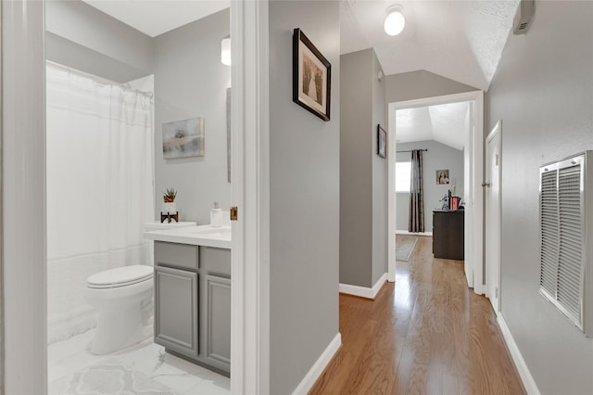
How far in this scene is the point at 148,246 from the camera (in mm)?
2762

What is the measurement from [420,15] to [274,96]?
5.94 feet

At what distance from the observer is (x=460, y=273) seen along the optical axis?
3.68 metres

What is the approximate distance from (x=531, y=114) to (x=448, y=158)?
6136 millimetres

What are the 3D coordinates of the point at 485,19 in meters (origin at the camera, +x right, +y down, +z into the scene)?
(1.28, -1.20, 1.89)

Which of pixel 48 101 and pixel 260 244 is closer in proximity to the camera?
pixel 260 244

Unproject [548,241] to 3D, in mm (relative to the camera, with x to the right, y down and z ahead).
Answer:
(1115, 195, 1246)

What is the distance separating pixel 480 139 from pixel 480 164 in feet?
0.84

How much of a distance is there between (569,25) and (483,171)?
2090mm

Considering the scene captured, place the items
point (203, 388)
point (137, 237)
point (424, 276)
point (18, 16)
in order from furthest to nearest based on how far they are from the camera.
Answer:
point (424, 276), point (137, 237), point (203, 388), point (18, 16)

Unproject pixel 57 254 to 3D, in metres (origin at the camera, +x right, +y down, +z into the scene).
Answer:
(-1.84, 0.44, 2.17)

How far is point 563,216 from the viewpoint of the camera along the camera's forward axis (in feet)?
3.59

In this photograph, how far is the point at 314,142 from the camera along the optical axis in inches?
62.2

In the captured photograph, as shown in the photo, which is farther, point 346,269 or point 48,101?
point 346,269

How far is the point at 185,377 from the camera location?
1650 millimetres

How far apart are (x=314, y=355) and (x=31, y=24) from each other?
68.4 inches

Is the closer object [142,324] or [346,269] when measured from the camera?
[142,324]

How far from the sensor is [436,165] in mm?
7211

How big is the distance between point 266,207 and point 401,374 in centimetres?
135

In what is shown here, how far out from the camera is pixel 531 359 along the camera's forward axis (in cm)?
148

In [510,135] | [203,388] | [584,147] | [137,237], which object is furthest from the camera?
[137,237]

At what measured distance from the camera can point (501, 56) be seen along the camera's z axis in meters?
2.13

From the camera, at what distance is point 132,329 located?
1.99 metres
